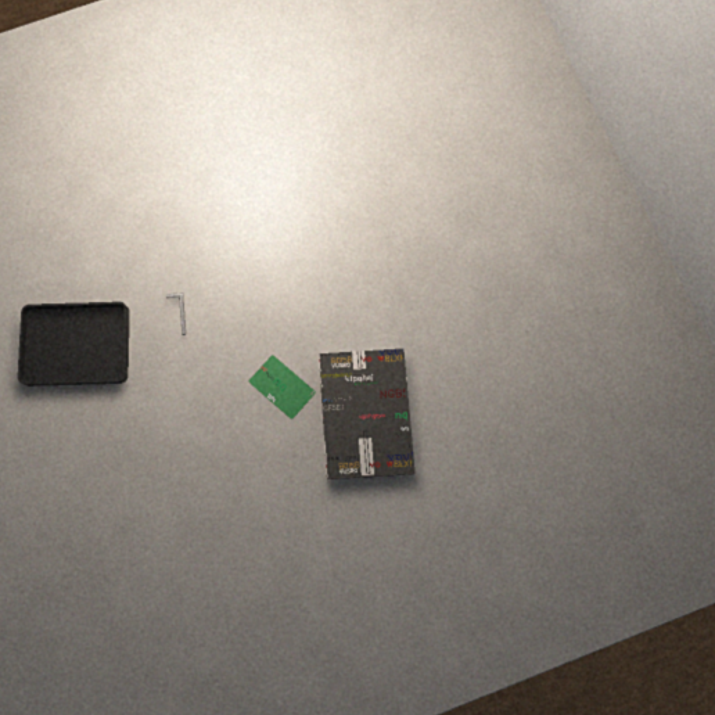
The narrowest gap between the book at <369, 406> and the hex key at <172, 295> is 19.7 cm.
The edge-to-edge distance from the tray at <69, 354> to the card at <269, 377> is 17.6 cm.
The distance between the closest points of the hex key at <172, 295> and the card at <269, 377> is 11.5 cm.
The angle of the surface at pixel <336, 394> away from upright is 90 deg.
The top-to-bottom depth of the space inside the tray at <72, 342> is 1.3 cm.
